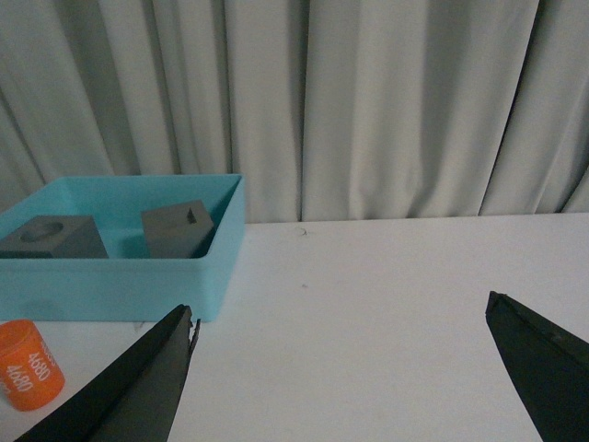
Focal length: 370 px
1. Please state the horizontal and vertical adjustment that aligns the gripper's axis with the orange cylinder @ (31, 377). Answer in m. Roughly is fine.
Left 0.26 m / down 0.22 m
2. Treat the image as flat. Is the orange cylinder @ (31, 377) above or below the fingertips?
Below
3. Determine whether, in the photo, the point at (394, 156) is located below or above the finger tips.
Above
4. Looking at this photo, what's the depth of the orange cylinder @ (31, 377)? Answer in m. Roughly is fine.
Approximately 0.34 m
